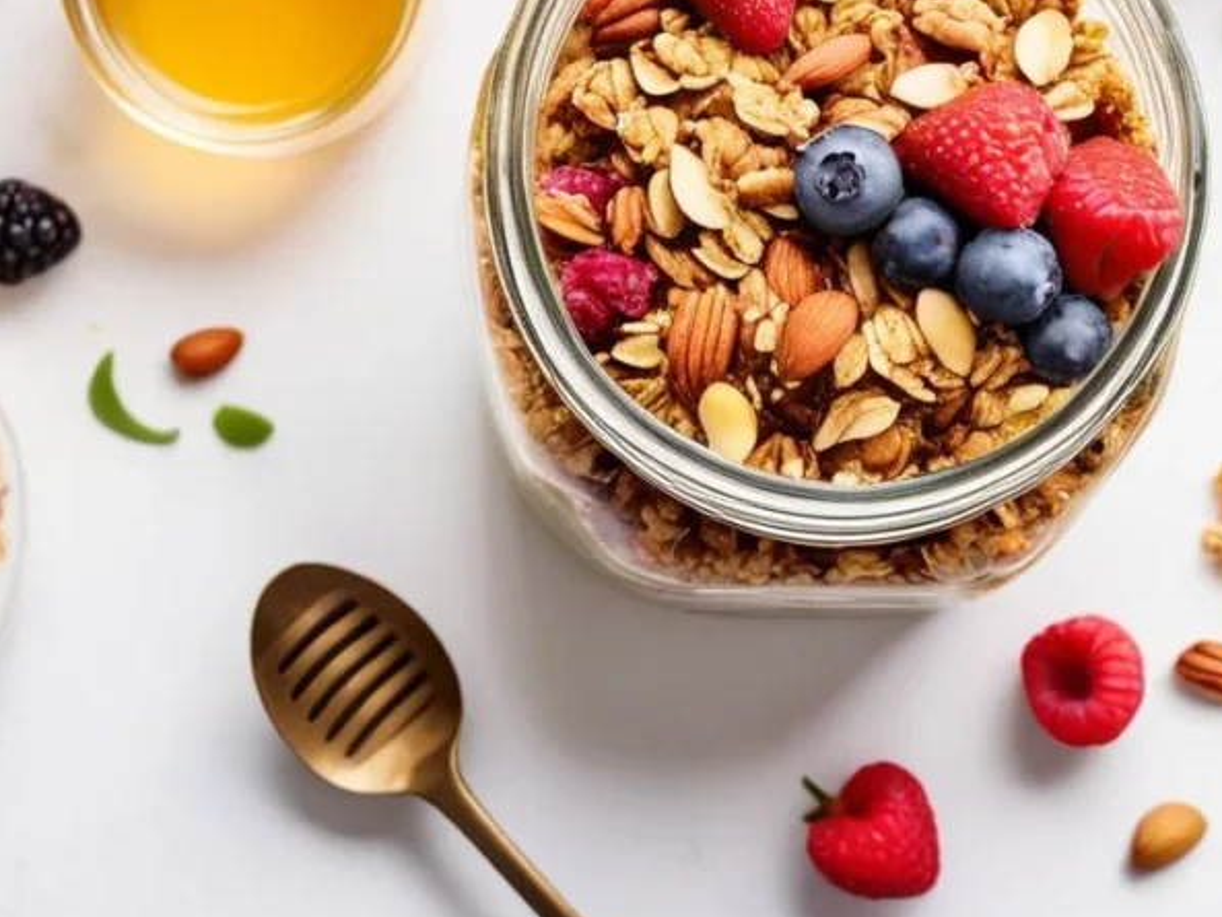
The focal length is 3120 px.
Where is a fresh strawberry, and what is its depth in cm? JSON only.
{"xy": [986, 153], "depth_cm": 43.9}
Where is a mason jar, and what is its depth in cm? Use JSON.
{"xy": [681, 477], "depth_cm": 44.2}
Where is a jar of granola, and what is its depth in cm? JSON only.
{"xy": [749, 248], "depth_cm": 45.1}
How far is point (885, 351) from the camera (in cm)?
44.7
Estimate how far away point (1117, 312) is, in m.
0.46
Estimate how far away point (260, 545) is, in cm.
56.2
